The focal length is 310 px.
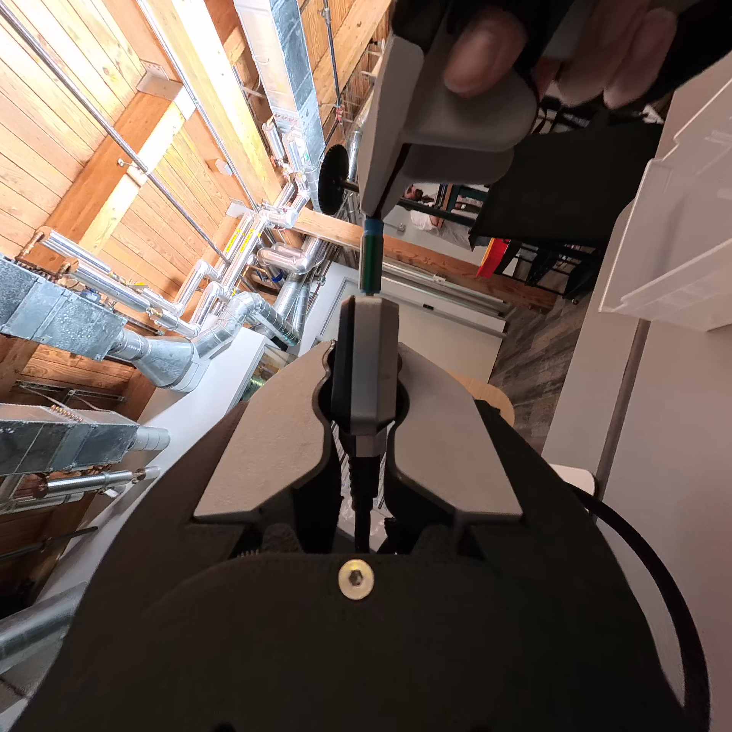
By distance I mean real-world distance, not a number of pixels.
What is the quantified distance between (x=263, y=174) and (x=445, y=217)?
1.879m

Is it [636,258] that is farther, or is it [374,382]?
[636,258]

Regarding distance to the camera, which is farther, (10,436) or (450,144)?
(10,436)

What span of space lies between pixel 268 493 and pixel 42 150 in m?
2.867

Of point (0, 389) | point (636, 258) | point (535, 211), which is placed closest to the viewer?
point (636, 258)

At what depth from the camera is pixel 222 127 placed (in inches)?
92.46

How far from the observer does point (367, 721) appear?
1.46 inches

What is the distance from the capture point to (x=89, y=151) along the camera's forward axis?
201.1 cm

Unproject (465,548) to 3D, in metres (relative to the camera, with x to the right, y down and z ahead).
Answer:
(0.020, 0.038, 0.063)

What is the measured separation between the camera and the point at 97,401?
2.708 metres

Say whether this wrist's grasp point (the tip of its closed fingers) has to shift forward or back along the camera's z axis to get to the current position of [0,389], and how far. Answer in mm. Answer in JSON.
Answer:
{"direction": "forward", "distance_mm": 1657}

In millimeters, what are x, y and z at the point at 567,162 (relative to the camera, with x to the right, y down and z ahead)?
(581, -588, 886)

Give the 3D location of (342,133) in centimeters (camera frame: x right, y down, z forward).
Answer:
(-33.1, -323.7, 427.1)

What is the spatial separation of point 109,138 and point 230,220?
50.50 inches

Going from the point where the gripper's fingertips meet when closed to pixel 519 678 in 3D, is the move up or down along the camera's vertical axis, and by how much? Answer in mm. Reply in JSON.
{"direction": "down", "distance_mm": 50}

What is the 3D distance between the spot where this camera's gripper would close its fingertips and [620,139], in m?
1.188

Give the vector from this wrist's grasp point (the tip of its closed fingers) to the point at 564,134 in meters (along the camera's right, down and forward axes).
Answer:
(0.606, -0.698, 0.793)

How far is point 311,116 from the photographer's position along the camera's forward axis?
104.94 inches

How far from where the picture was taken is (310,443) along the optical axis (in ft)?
0.259

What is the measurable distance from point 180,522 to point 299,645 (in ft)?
0.113

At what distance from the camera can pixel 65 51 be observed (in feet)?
5.699

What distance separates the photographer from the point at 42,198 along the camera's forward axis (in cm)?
187.9

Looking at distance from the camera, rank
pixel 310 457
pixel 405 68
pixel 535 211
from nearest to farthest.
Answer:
pixel 310 457 < pixel 405 68 < pixel 535 211

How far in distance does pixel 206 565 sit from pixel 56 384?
3.294 m

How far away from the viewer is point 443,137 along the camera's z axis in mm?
118

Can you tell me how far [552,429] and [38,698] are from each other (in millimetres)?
646

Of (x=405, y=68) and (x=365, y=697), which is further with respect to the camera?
(x=405, y=68)
